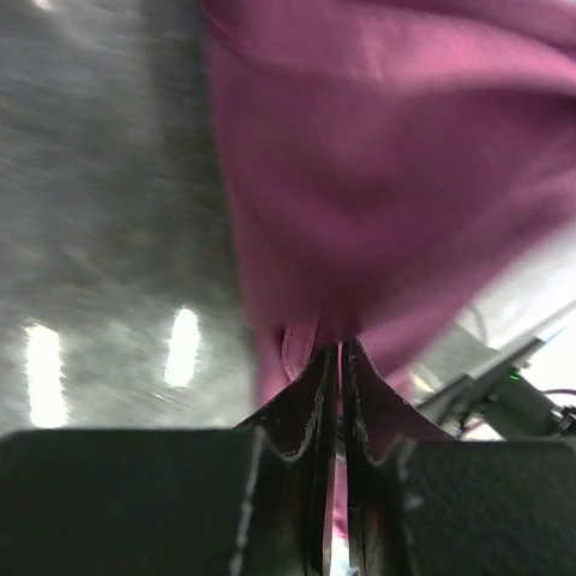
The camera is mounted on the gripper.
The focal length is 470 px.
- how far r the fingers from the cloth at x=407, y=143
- Approximately 6.5 centimetres.
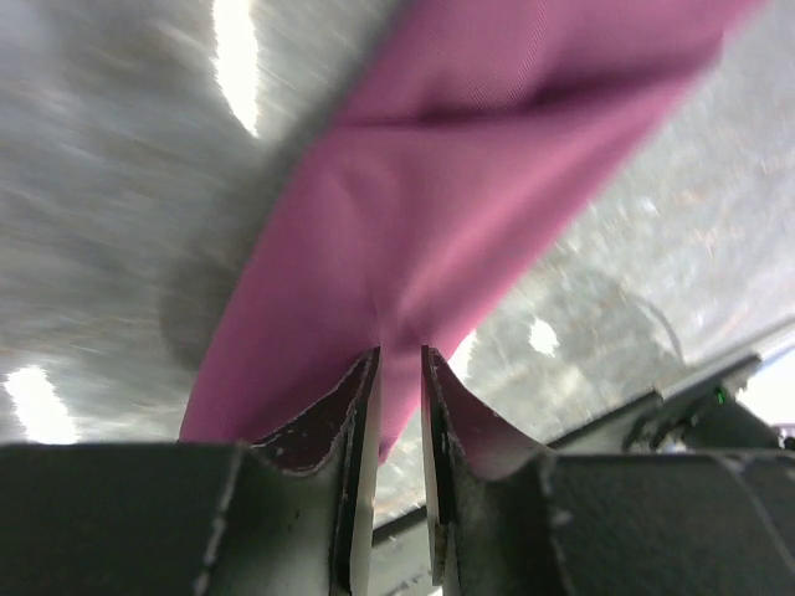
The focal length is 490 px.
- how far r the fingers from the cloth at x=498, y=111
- Approximately 7.7 centimetres.
